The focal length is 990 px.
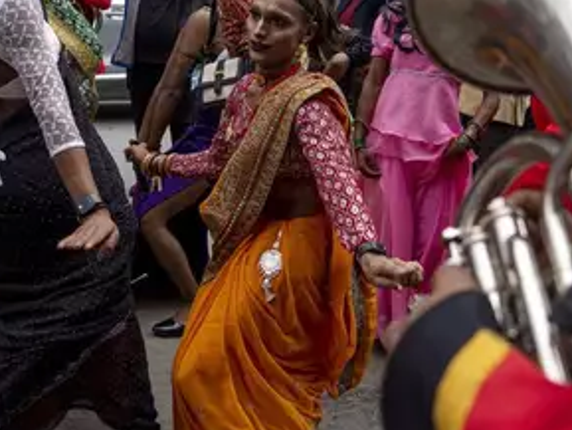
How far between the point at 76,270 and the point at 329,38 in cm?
101

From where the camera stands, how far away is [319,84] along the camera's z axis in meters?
2.66

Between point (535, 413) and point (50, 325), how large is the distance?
2.10m

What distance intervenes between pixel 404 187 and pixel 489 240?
3.19 meters

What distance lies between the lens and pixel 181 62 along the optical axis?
12.6 ft

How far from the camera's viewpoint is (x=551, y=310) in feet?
2.81

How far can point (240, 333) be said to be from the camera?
2.67m

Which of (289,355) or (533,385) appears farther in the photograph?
(289,355)

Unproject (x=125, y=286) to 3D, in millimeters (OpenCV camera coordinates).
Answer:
(-436, 193, 2747)

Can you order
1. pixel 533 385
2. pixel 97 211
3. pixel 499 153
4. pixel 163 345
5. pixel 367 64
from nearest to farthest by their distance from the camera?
1. pixel 533 385
2. pixel 499 153
3. pixel 97 211
4. pixel 163 345
5. pixel 367 64

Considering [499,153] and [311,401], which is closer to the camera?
[499,153]

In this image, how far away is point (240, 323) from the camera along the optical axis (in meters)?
2.68

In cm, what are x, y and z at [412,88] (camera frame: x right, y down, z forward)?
(53, -53, 410)

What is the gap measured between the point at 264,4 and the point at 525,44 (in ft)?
6.09

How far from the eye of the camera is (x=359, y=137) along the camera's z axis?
434cm

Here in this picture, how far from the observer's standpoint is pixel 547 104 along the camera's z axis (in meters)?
0.96

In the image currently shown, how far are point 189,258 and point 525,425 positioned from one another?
375 cm

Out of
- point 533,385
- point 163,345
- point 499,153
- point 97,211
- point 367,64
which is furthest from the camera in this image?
point 367,64

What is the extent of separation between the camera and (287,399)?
9.07 feet

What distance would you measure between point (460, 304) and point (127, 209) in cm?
197

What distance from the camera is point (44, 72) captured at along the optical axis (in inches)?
95.7

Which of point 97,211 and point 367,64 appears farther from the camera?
point 367,64

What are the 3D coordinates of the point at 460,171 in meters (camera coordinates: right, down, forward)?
(0.74, -0.19, 4.17)
